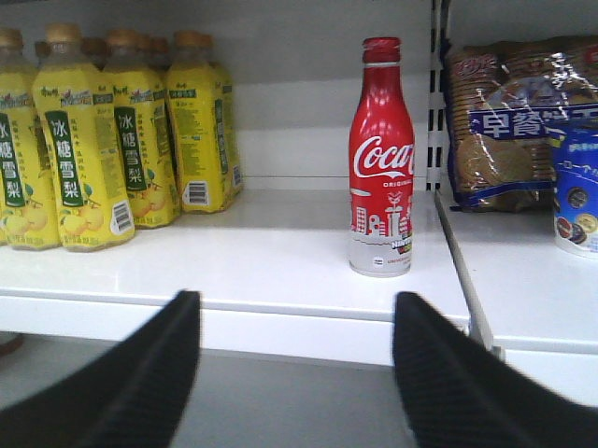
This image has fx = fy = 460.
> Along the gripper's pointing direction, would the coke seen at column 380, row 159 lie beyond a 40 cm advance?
No.
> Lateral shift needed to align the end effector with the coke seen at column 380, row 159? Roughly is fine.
Around 6 cm to the right.
